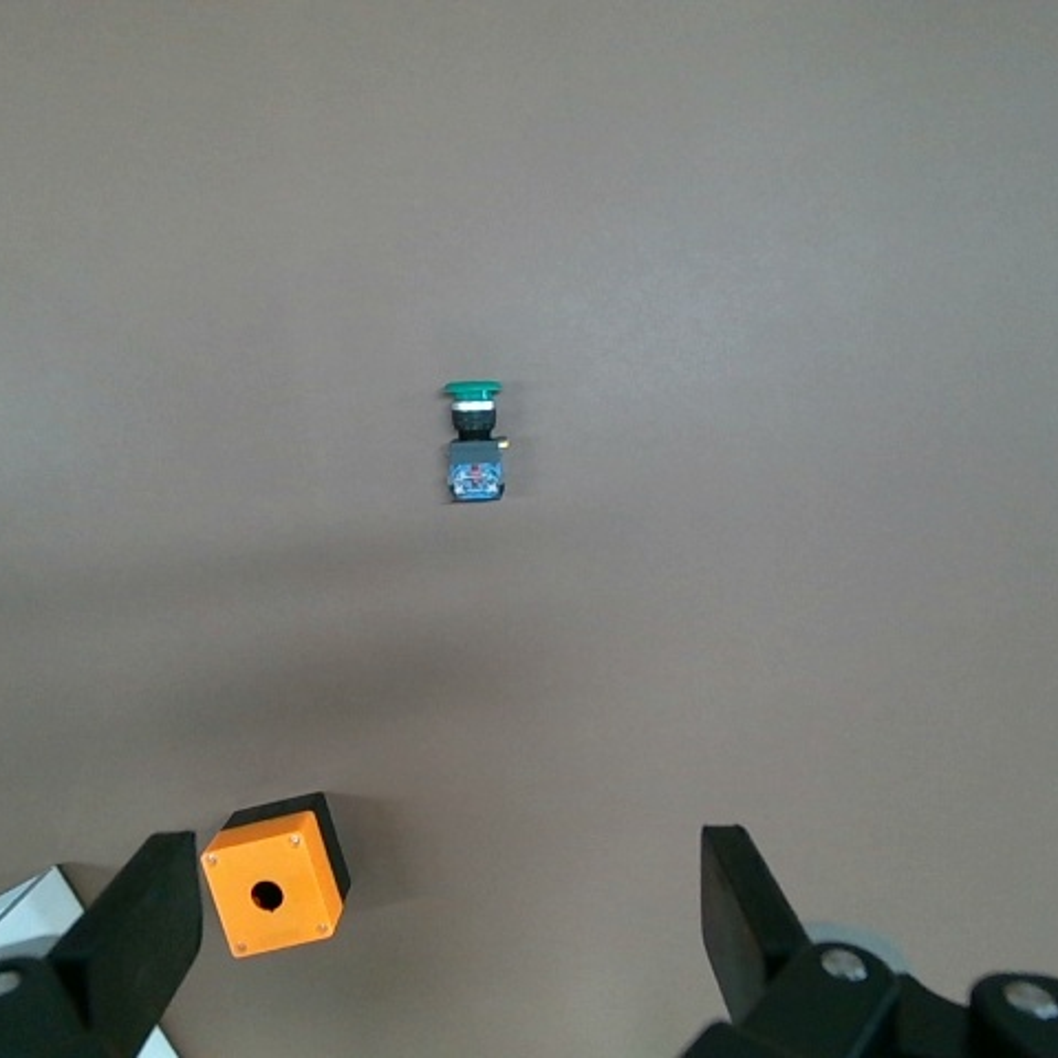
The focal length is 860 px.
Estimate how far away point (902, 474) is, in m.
0.58
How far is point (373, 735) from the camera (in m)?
0.62
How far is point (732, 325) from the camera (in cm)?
56.5
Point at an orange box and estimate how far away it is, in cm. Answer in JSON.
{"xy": [274, 865], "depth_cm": 57.0}
